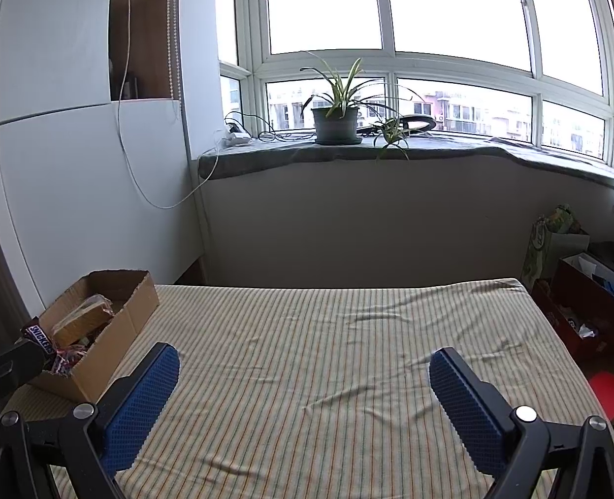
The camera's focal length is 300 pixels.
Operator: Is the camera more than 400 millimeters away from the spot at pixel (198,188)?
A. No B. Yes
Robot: B.
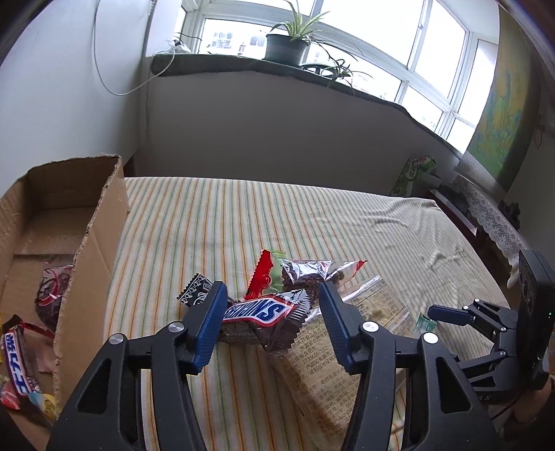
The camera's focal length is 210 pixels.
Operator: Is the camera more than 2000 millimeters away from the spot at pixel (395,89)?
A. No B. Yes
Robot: A.
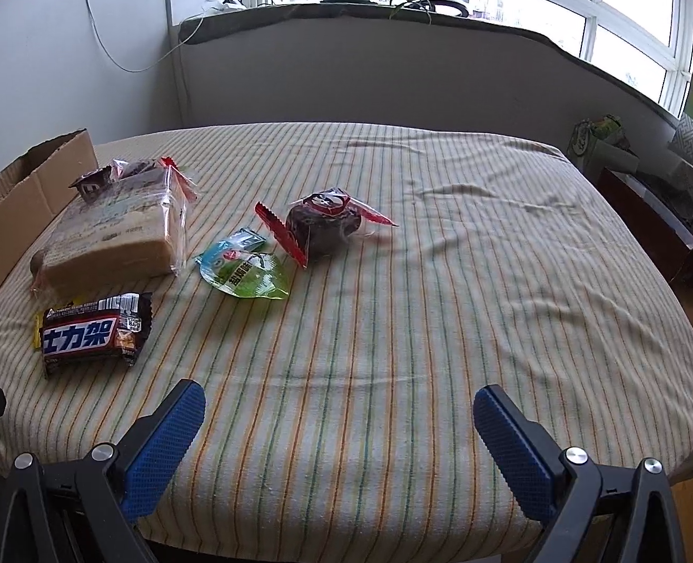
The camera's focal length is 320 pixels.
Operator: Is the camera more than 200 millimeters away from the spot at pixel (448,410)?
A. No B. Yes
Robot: A.
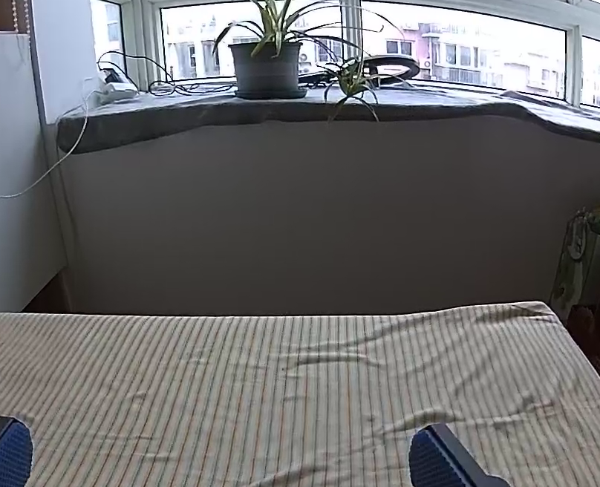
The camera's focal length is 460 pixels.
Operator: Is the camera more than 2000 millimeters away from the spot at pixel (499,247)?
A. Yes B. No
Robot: B.
